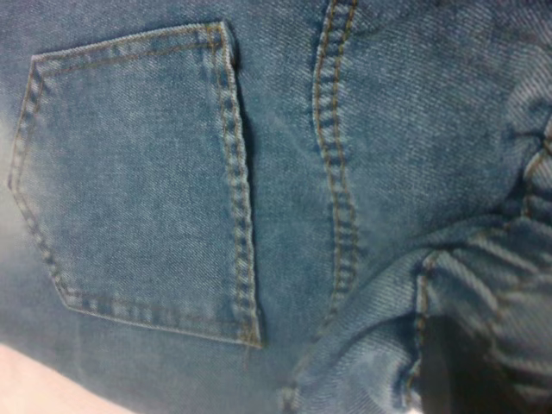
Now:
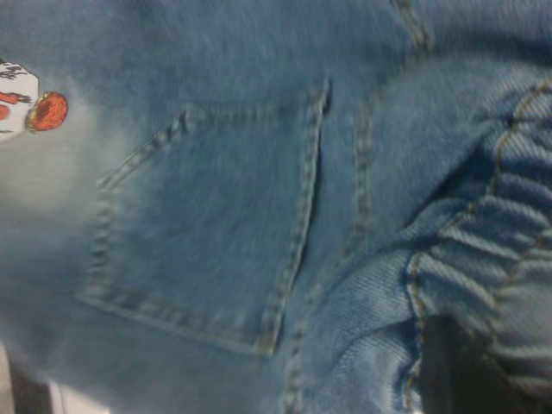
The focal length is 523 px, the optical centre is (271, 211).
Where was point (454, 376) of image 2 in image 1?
on the gripper
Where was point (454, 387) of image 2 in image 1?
on the gripper
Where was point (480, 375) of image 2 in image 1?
on the gripper
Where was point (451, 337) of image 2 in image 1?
on the gripper
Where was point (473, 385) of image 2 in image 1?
on the gripper
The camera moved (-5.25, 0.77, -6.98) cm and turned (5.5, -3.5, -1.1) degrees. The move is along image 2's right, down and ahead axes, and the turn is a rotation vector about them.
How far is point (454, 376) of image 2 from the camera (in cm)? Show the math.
Match in image 1: it moves with the camera, so can't triangulate
Estimated depth ≈ 9.6 cm
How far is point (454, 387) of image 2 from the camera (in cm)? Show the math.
Match in image 1: it moves with the camera, so can't triangulate
Estimated depth ≈ 9.3 cm
